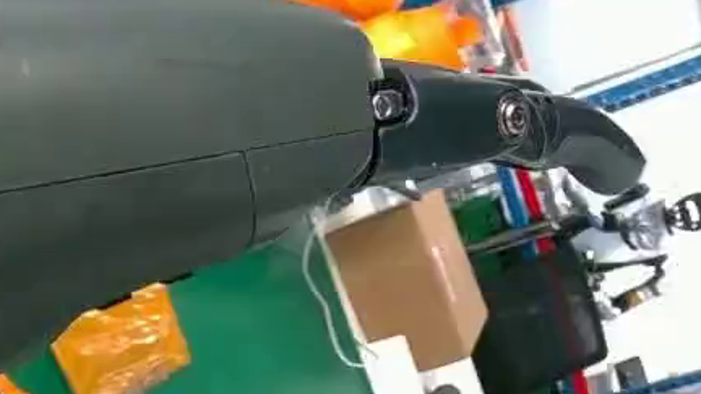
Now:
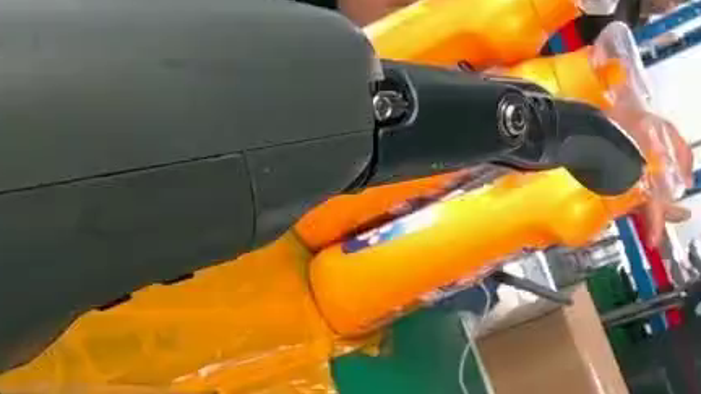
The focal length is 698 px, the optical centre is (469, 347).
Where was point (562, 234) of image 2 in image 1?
hidden
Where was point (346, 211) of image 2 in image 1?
hidden
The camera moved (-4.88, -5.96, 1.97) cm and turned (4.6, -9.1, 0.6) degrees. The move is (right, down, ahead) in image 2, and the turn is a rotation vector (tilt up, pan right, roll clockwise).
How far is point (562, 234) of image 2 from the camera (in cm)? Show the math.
Same point in image 1: hidden, so can't triangulate
Depth by eye ~ 50.7 cm
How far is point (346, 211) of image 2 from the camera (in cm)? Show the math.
Same point in image 1: hidden, so can't triangulate
Depth by eye ~ 55.4 cm
